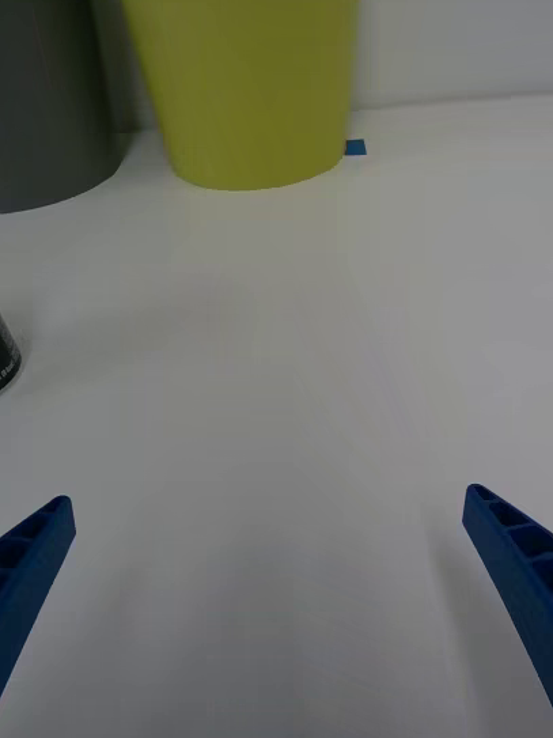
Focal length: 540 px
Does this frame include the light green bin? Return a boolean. true
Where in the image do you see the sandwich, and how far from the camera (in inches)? I can't spot any sandwich.
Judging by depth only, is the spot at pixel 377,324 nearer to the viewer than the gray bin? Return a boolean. true
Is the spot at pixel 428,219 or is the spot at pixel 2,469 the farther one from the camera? the spot at pixel 428,219
